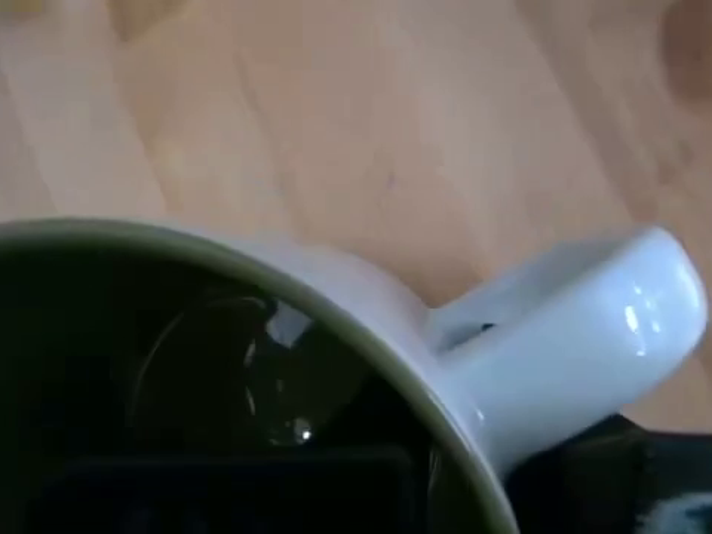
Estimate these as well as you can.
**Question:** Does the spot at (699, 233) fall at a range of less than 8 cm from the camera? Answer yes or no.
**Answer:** no

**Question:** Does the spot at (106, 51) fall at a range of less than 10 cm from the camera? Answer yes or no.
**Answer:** no

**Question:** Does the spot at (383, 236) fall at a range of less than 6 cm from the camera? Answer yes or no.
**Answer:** no

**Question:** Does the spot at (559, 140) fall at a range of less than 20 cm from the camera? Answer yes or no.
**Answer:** yes

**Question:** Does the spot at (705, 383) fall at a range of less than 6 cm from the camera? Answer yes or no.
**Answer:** no

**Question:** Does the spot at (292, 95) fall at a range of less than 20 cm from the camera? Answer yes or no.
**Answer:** yes

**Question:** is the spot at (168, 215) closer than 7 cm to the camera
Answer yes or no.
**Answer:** no

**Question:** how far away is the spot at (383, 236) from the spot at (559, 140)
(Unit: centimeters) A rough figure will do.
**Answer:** 5

